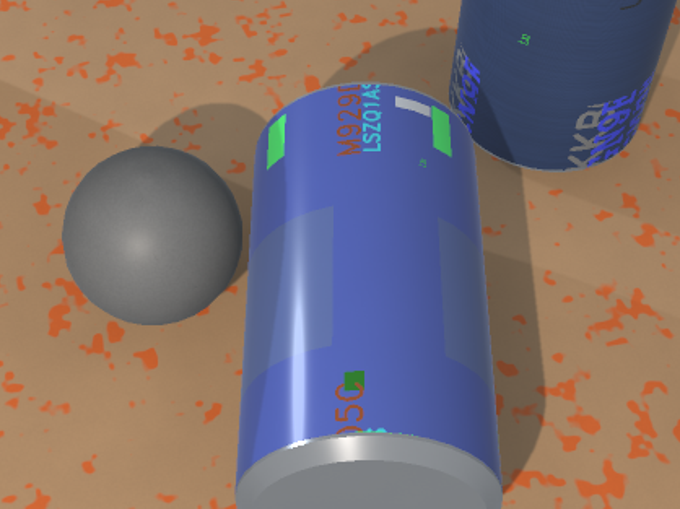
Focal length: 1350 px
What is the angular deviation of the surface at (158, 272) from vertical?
27°
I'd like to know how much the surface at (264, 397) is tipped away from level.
54°
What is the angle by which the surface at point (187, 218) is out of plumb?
53°
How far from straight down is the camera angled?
38°
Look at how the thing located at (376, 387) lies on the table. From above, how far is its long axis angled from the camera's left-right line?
90°
